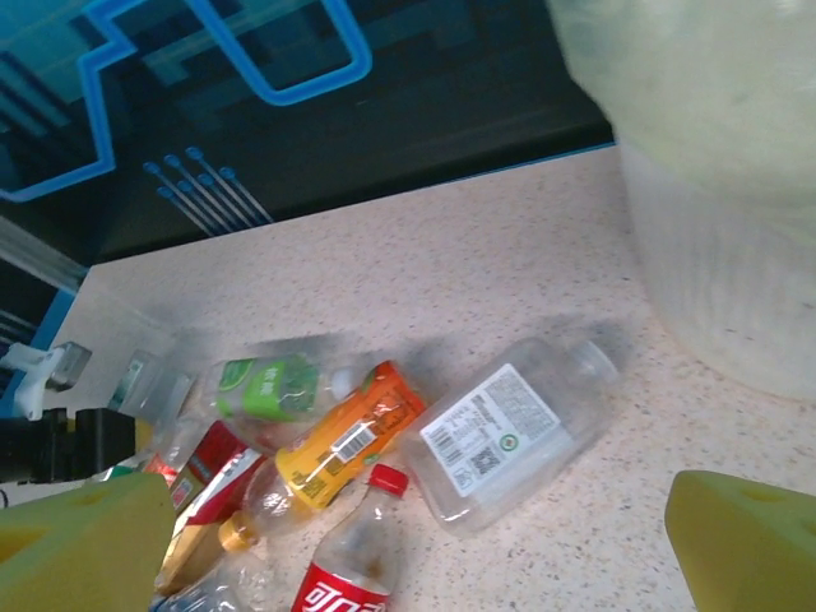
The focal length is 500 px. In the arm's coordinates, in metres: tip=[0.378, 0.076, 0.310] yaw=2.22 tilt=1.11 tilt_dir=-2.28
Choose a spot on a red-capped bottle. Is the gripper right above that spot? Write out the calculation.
Red-capped bottle: pixel (344, 580)
Spot straight below the gripper: (596, 605)
Error right in the image ≈ -0.153 m
Error up in the image ≈ 0.015 m
Image right, in the arm's axes = (cos(yaw), sin(yaw)) = (cos(2.22), sin(2.22)) = (-0.605, 0.797)
Image up, in the arm's axes = (-sin(yaw), cos(yaw)) = (-0.797, -0.605)
Move = error right × image right + error up × image up = -0.153 × (-0.605, 0.797) + 0.015 × (-0.797, -0.605) = (0.081, -0.131) m
New position = tip + move = (0.378, 0.076) + (0.081, -0.131) = (0.459, -0.055) m
Length of the move = √(0.081² + (-0.131)²) = 0.154 m
Lined up (within 0.02 m)? 0.154 ≥ 0.02, so no
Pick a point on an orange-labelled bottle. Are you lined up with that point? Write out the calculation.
Orange-labelled bottle: pixel (351, 434)
Spot straight below the gripper: (596, 605)
Error right in the image ≈ -0.153 m
Error up in the image ≈ 0.117 m
Image right, in the arm's axes = (cos(yaw), sin(yaw)) = (cos(2.22), sin(2.22)) = (-0.605, 0.797)
Image up, in the arm's axes = (-sin(yaw), cos(yaw)) = (-0.797, -0.605)
Move = error right × image right + error up × image up = -0.153 × (-0.605, 0.797) + 0.117 × (-0.797, -0.605) = (-0.001, -0.193) m
New position = tip + move = (0.378, 0.076) + (-0.001, -0.193) = (0.377, -0.117) m
Length of the move = √((-0.001)² + (-0.193)²) = 0.193 m
Lined up (within 0.02 m)? 0.193 ≥ 0.02, so no
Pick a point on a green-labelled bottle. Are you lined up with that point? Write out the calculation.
Green-labelled bottle: pixel (268, 386)
Spot straight below the gripper: (596, 605)
Error right in the image ≈ -0.242 m
Error up in the image ≈ 0.175 m
Image right, in the arm's axes = (cos(yaw), sin(yaw)) = (cos(2.22), sin(2.22)) = (-0.605, 0.797)
Image up, in the arm's axes = (-sin(yaw), cos(yaw)) = (-0.797, -0.605)
Move = error right × image right + error up × image up = -0.242 × (-0.605, 0.797) + 0.175 × (-0.797, -0.605) = (0.007, -0.299) m
New position = tip + move = (0.378, 0.076) + (0.007, -0.299) = (0.385, -0.223) m
Length of the move = √(0.007² + (-0.299)²) = 0.299 m
Lined up (within 0.02 m)? 0.299 ≥ 0.02, so no
